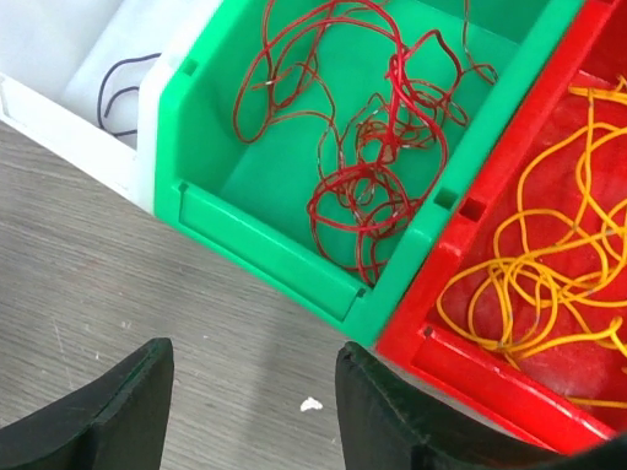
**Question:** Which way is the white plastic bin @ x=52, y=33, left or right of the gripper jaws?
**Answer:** The white plastic bin @ x=52, y=33? left.

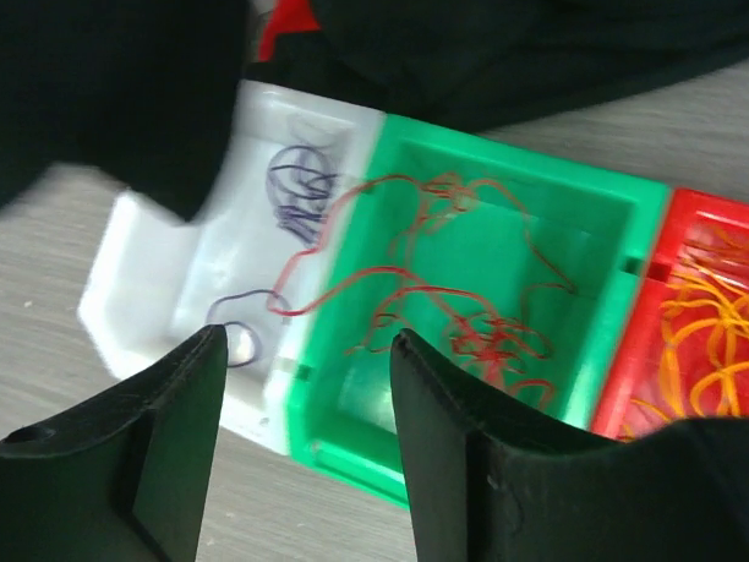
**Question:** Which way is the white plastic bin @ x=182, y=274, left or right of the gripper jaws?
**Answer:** The white plastic bin @ x=182, y=274? left.

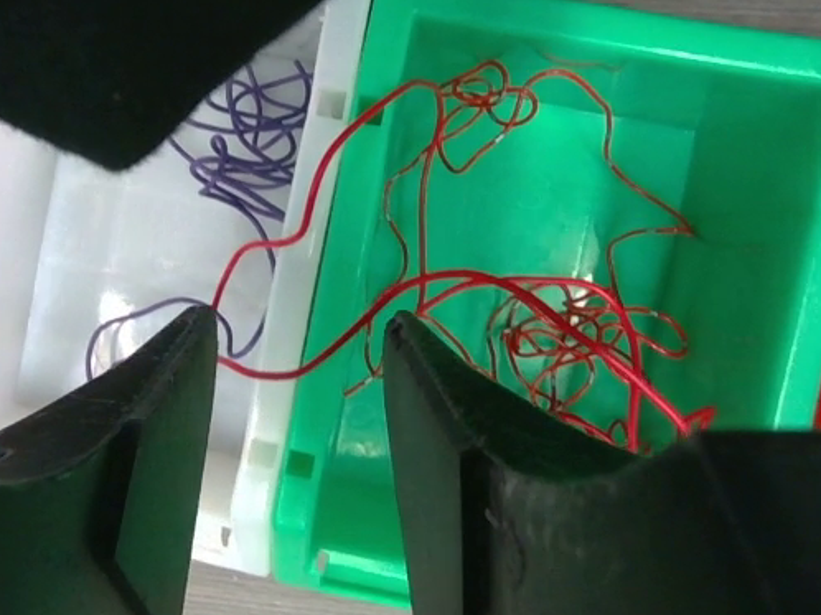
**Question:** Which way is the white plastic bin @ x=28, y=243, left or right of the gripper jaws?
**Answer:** The white plastic bin @ x=28, y=243? left.

